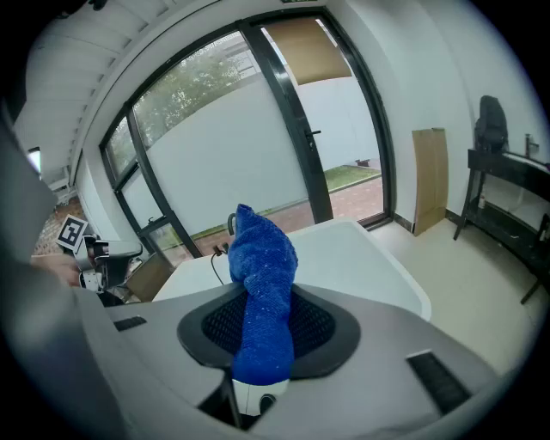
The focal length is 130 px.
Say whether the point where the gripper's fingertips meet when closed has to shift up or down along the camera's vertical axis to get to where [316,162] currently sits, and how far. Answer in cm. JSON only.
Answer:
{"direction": "up", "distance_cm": 54.8}

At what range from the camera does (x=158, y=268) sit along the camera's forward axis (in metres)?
1.030

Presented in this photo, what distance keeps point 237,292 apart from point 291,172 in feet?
3.887

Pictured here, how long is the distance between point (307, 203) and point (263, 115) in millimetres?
915

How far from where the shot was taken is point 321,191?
3.858 feet

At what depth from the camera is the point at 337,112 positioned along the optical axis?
87.4 cm

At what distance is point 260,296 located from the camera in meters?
0.079

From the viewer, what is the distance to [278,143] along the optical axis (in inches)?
41.12

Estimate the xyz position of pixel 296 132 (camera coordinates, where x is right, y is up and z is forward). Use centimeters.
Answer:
(21.0, 72.4, 96.7)

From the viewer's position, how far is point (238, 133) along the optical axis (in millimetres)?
1013

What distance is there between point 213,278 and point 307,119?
1.486 m

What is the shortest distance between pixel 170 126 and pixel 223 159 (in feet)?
2.379

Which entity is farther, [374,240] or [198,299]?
[374,240]

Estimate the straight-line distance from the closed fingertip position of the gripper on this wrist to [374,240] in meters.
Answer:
0.658

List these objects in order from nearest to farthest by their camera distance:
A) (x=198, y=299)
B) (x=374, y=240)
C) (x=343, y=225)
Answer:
(x=198, y=299), (x=374, y=240), (x=343, y=225)

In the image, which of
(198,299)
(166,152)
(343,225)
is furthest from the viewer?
(166,152)

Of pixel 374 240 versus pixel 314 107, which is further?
pixel 314 107

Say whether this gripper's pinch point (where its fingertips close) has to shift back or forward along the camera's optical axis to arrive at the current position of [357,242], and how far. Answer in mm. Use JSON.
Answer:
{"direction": "forward", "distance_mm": 547}

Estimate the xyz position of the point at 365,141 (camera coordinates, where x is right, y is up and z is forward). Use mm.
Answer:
(879, 726, 955)

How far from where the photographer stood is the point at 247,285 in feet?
0.276

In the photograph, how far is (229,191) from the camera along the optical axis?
1.238 meters

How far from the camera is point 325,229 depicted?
0.780 m

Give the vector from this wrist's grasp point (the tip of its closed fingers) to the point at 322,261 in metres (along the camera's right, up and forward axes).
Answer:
(0.356, -0.244, 0.730)

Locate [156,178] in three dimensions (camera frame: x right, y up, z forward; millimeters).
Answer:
(-1343, 471, 1184)

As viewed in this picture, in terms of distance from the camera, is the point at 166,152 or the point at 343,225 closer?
the point at 343,225

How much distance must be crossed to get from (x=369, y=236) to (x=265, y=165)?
3.202 feet

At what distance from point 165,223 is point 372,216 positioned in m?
2.541
